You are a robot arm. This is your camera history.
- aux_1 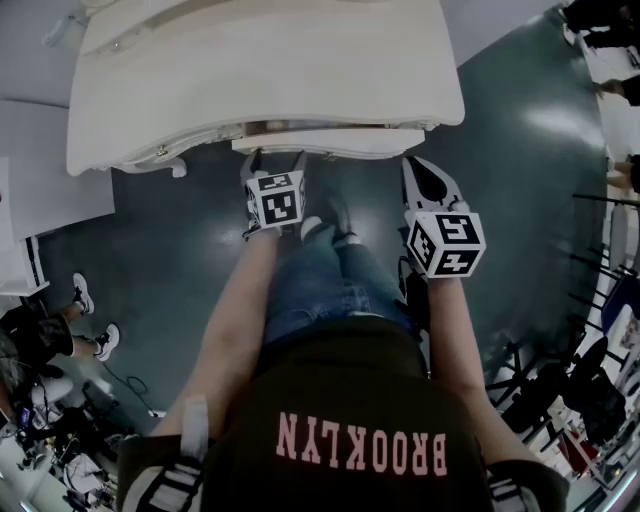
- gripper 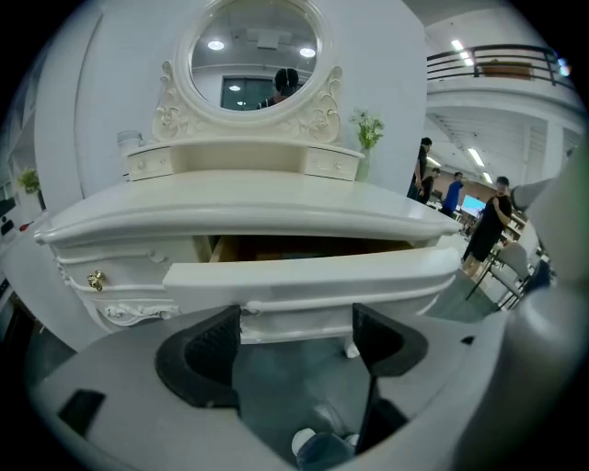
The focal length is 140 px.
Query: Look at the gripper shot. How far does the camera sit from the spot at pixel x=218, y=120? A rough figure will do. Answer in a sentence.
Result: The spot at pixel x=218, y=120 has a depth from the camera of 13 in.
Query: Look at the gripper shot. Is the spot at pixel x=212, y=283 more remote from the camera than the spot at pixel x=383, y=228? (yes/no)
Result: no
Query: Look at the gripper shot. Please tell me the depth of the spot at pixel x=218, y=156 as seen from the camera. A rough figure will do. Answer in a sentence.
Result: From the lens, the spot at pixel x=218, y=156 is about 14 in away.
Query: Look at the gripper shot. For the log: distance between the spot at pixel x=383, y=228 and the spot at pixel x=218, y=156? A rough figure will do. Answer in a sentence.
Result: Between the spot at pixel x=383, y=228 and the spot at pixel x=218, y=156, the distance is 19 in.
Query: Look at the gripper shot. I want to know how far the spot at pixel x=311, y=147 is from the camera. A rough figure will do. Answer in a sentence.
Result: By my estimate, the spot at pixel x=311, y=147 is 13 in from the camera.
